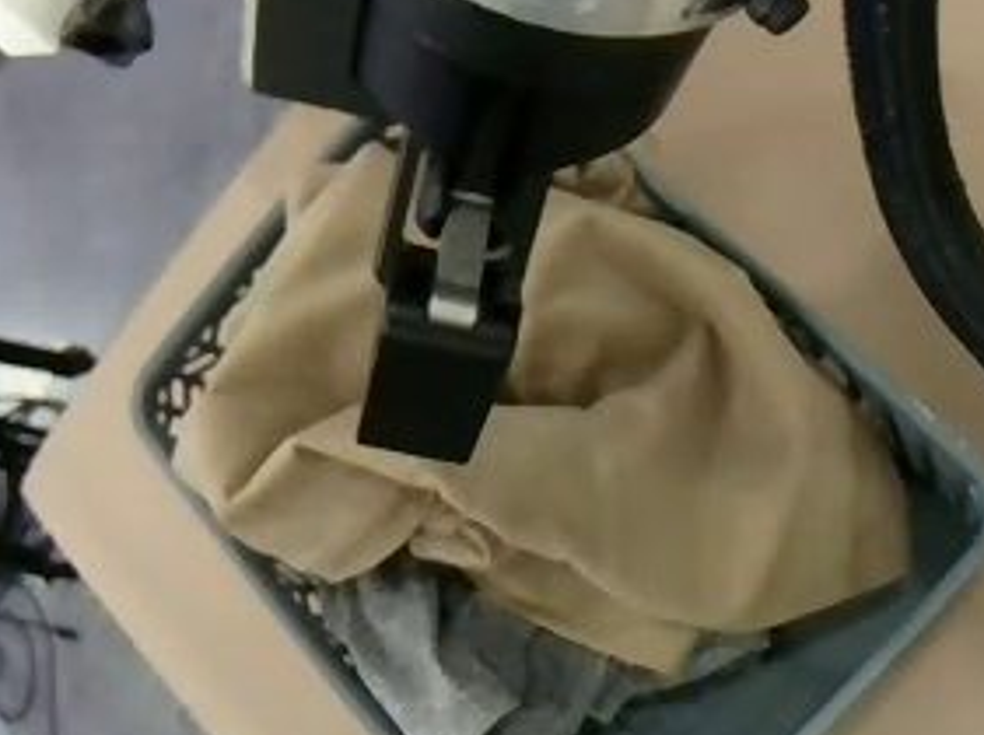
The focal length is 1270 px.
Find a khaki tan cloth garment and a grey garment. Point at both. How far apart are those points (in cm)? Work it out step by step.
Khaki tan cloth garment: at (677, 484), depth ≈ 42.0 cm
Grey garment: at (481, 687), depth ≈ 45.2 cm
Difference across the image ≈ 10.3 cm
Depth difference = 45.2 - 42.0 = 3.2 cm
Total distance = sqrt(difference across the image^2 + depth difference^2) = sqrt(10.3^2 + 3.2^2) = 10.8 cm
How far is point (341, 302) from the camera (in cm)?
42.0
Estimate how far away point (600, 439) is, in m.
0.410
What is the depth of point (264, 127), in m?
1.761
